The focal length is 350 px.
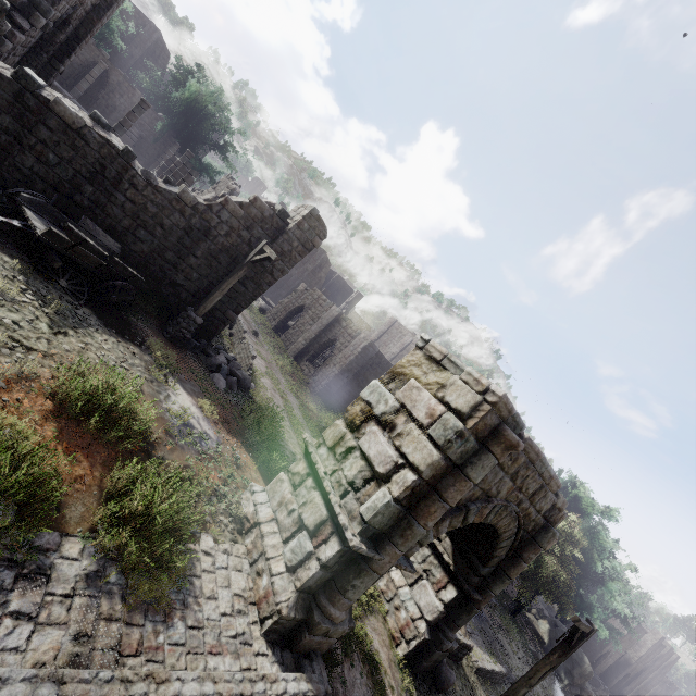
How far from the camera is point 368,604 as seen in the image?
988 centimetres

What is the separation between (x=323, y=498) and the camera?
729 cm

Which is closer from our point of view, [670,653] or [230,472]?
[230,472]

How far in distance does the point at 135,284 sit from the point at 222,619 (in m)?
8.94

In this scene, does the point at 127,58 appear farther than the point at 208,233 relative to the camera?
Yes

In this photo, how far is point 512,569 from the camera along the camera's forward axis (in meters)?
9.92

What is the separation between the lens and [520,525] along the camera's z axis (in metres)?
9.03

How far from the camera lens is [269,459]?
11.0m

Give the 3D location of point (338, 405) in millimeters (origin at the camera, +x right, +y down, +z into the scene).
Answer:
(-741, 4576, 27891)

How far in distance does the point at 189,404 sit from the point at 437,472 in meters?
6.86

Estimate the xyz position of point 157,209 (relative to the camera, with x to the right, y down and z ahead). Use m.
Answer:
(-6.38, -4.64, 11.64)

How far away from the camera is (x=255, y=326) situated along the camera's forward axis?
2694 cm

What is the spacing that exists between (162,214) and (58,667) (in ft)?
38.5

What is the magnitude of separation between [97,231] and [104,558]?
9161 mm

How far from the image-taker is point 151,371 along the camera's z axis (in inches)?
364

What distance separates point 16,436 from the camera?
4824 mm

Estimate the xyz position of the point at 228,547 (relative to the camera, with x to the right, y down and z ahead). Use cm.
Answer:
(-242, 406, 709)

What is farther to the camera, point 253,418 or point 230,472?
point 253,418

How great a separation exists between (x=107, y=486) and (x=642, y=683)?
9244cm

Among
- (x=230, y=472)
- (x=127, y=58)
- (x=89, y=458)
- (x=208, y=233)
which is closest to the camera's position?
(x=89, y=458)

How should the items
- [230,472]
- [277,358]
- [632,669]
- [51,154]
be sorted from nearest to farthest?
[230,472]
[51,154]
[277,358]
[632,669]

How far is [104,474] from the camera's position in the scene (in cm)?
587

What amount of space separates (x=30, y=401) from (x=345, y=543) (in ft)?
18.8
